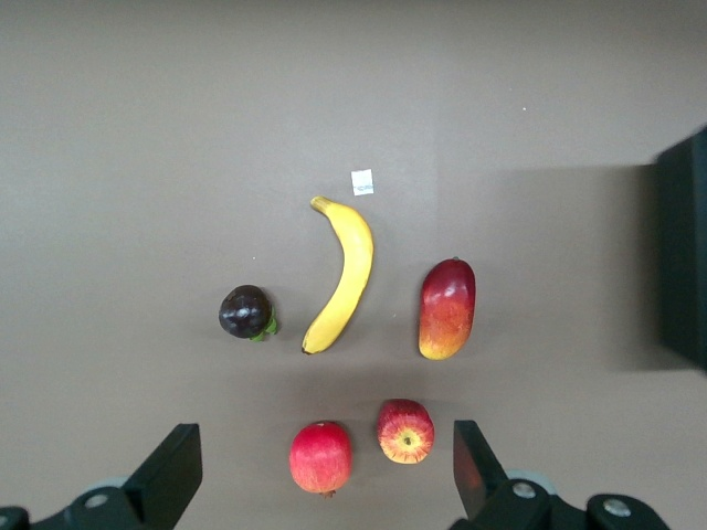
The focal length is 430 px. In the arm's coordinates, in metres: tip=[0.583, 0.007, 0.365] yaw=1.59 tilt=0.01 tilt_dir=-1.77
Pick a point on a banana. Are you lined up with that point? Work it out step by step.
Banana: at (351, 229)
Going straight down, the gripper lands at: (352, 298)
Offset right in the image ≈ 0.001 m
Offset up in the image ≈ 0.080 m
Image right, in the arm's axes = (cos(yaw), sin(yaw)) = (cos(1.59), sin(1.59)) = (-0.019, 1.000)
Image up, in the arm's axes = (-sin(yaw), cos(yaw)) = (-1.000, -0.019)
Move = offset right × image right + offset up × image up = 0.001 × (-0.019, 1.000) + 0.080 × (-1.000, -0.019) = (-0.080, -0.001) m
New position = tip + move = (0.583, 0.007) + (-0.080, -0.001) = (0.503, 0.006) m
Distance to move = √((-0.080)² + (-0.001)²) = 0.080 m
Lined up (within 0.02 m)? 0.080 ≥ 0.02, so no
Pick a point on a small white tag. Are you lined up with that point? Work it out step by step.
Small white tag: at (361, 179)
Going straight down, the gripper lands at: (352, 298)
Offset right in the image ≈ 0.013 m
Offset up in the image ≈ 0.141 m
Image right, in the arm's axes = (cos(yaw), sin(yaw)) = (cos(1.59), sin(1.59)) = (-0.019, 1.000)
Image up, in the arm's axes = (-sin(yaw), cos(yaw)) = (-1.000, -0.019)
Move = offset right × image right + offset up × image up = 0.013 × (-0.019, 1.000) + 0.141 × (-1.000, -0.019) = (-0.141, 0.010) m
New position = tip + move = (0.583, 0.007) + (-0.141, 0.010) = (0.442, 0.017) m
Distance to move = √((-0.141)² + 0.010²) = 0.141 m
Lined up (within 0.02 m)? 0.141 ≥ 0.02, so no
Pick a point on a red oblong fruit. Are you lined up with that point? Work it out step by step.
Red oblong fruit: at (447, 297)
Going straight down, the gripper lands at: (352, 298)
Offset right in the image ≈ 0.107 m
Offset up in the image ≈ 0.002 m
Image right, in the arm's axes = (cos(yaw), sin(yaw)) = (cos(1.59), sin(1.59)) = (-0.019, 1.000)
Image up, in the arm's axes = (-sin(yaw), cos(yaw)) = (-1.000, -0.019)
Move = offset right × image right + offset up × image up = 0.107 × (-0.019, 1.000) + 0.002 × (-1.000, -0.019) = (-0.004, 0.107) m
New position = tip + move = (0.583, 0.007) + (-0.004, 0.107) = (0.579, 0.114) m
Distance to move = √((-0.004)² + 0.107²) = 0.107 m
Lined up (within 0.02 m)? 0.107 ≥ 0.02, so no
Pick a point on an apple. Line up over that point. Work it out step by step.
Apple: at (405, 427)
Going straight down, the gripper lands at: (352, 298)
Offset right in the image ≈ 0.058 m
Offset up in the image ≈ -0.145 m
Image right, in the arm's axes = (cos(yaw), sin(yaw)) = (cos(1.59), sin(1.59)) = (-0.019, 1.000)
Image up, in the arm's axes = (-sin(yaw), cos(yaw)) = (-1.000, -0.019)
Move = offset right × image right + offset up × image up = 0.058 × (-0.019, 1.000) + (-0.145) × (-1.000, -0.019) = (0.144, 0.061) m
New position = tip + move = (0.583, 0.007) + (0.144, 0.061) = (0.727, 0.068) m
Distance to move = √(0.144² + 0.061²) = 0.156 m
Lined up before the move (within 0.02 m)? 0.156 ≥ 0.02, so no
